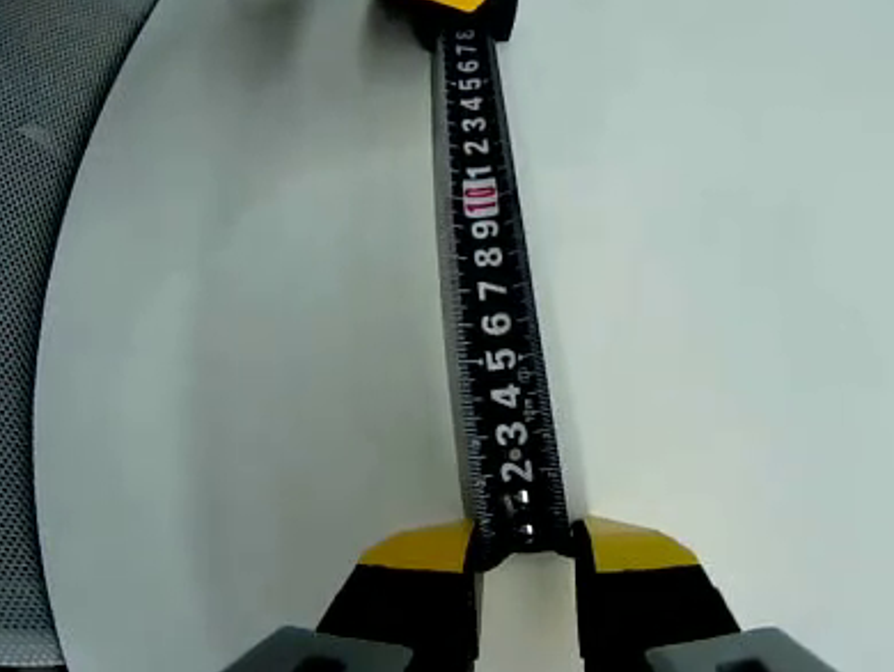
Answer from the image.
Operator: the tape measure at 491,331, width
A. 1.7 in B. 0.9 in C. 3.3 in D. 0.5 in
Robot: B.
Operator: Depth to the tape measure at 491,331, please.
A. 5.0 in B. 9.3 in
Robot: A.
